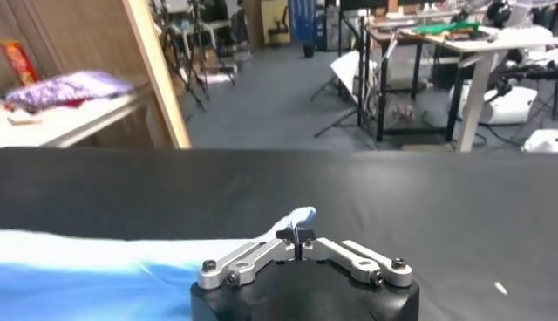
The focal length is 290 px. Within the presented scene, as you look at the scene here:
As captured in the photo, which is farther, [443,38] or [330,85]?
[330,85]

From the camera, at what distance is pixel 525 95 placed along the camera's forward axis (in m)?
2.045

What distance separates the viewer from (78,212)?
0.412m

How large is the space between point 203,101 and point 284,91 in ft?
3.320

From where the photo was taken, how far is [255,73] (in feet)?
15.169

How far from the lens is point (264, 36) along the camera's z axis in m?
7.018

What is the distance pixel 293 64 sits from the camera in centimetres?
492.5

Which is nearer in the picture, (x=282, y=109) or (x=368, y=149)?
(x=368, y=149)

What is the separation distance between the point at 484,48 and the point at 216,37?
5.397m

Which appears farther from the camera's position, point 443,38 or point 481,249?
point 443,38

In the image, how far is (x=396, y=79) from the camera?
3241 millimetres

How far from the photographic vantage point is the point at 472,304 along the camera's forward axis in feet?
0.783

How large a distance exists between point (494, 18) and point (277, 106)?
75.62 inches

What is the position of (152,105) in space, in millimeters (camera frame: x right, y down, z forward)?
(-520, -232, 1154)

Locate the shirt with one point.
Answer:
[97, 270]

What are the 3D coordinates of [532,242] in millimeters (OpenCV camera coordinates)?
(251, 79, 286)

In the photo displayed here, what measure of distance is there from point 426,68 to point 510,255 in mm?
3614

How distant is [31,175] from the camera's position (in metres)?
0.528
